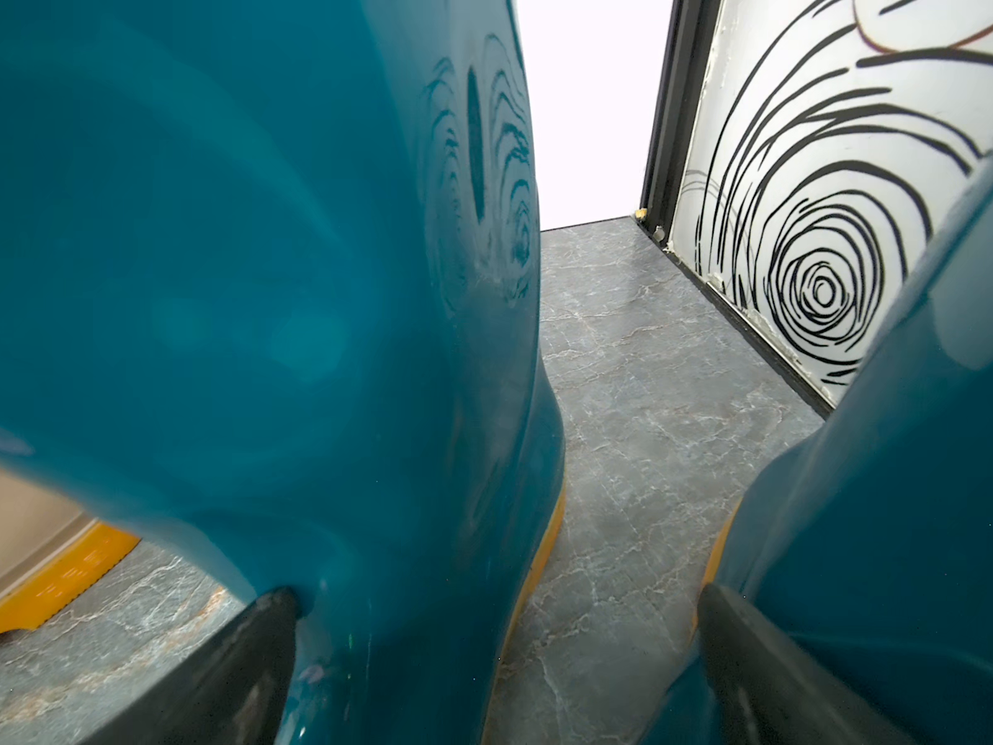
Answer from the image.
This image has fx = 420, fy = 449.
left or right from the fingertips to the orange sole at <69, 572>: left
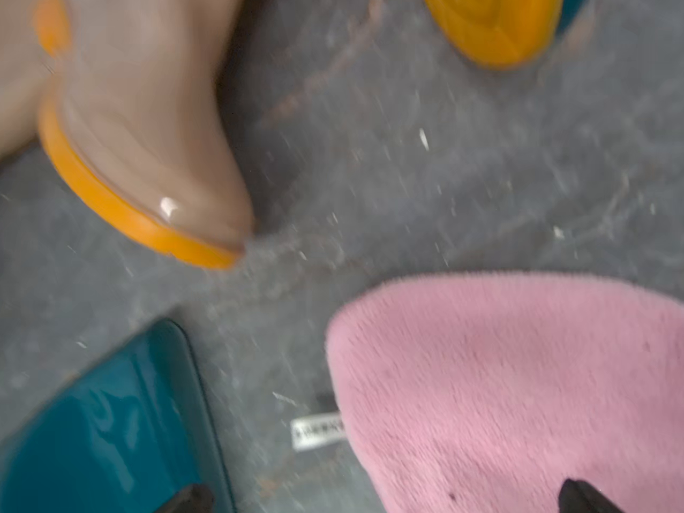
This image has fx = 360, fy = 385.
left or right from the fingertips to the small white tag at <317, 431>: left
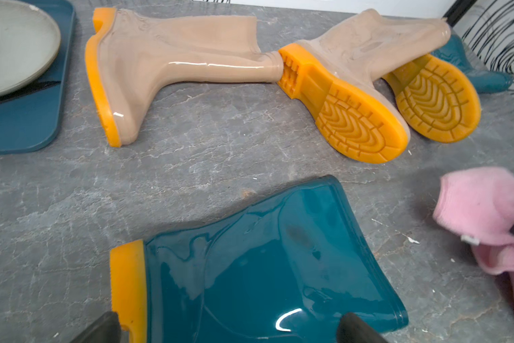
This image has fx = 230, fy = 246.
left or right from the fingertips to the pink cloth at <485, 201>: right
